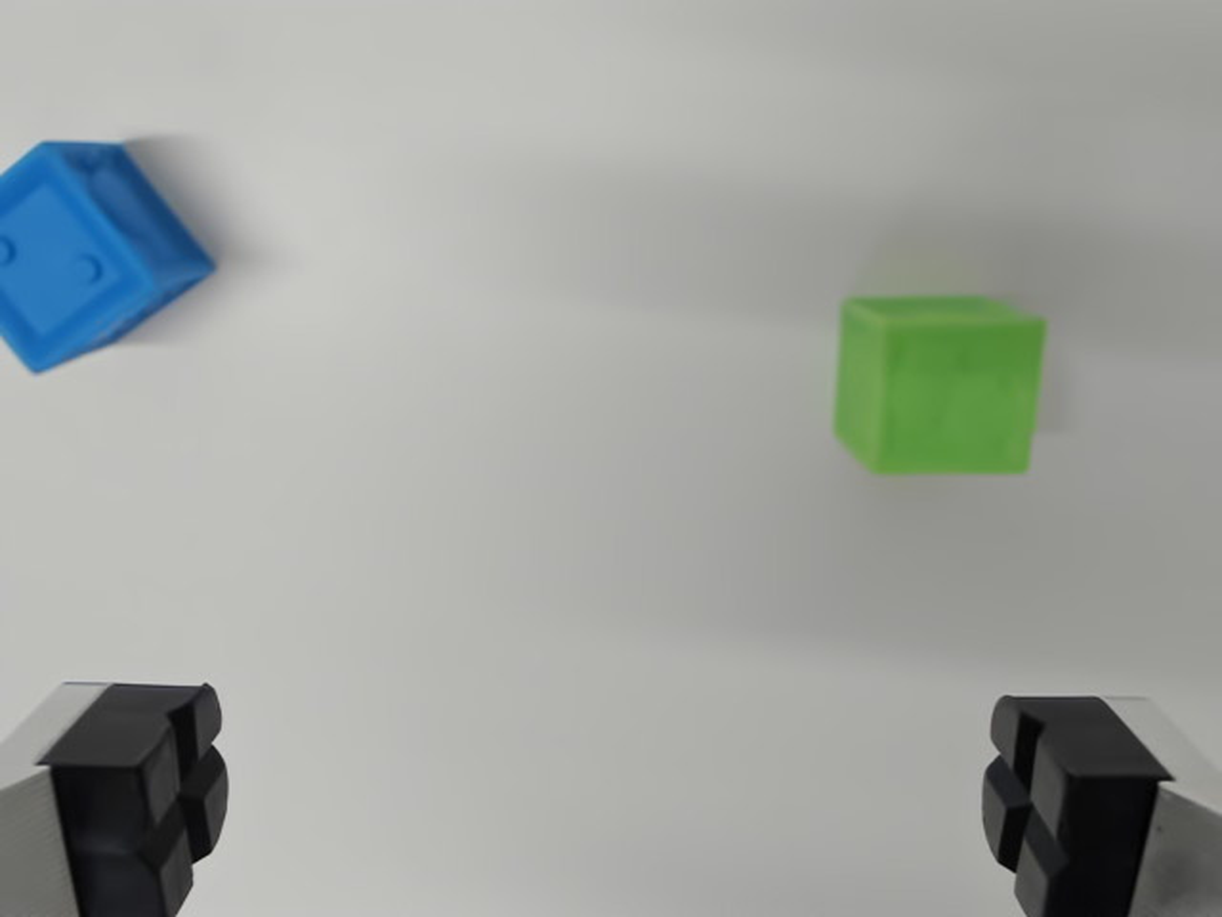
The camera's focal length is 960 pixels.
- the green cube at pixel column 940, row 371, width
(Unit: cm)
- about 6.9 centimeters
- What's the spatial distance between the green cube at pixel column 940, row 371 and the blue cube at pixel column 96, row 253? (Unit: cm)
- about 27.8 centimeters
